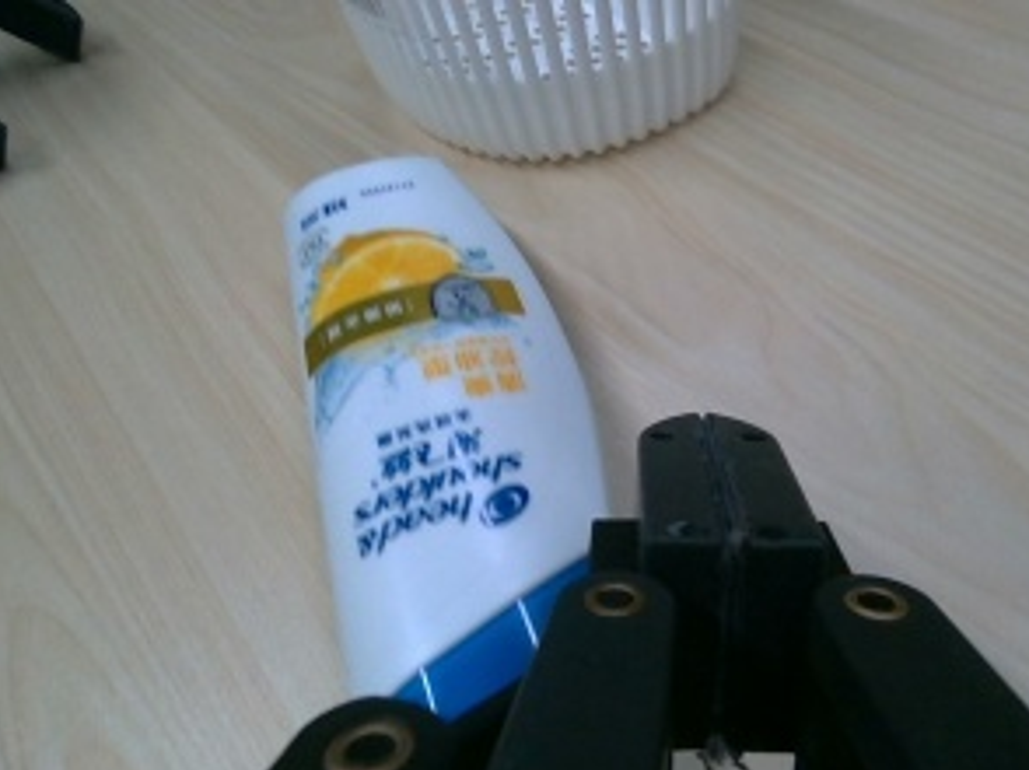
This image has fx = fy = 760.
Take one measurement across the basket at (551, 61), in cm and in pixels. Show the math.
Physical size ≈ 11.7 cm
Edge pixels: (379, 80), (729, 80)
Size in the image = 729 − 379 = 350 px
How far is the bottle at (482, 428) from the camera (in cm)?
15.5
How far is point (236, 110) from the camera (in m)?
0.298
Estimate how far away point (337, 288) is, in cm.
17.6
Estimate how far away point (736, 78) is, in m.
0.266
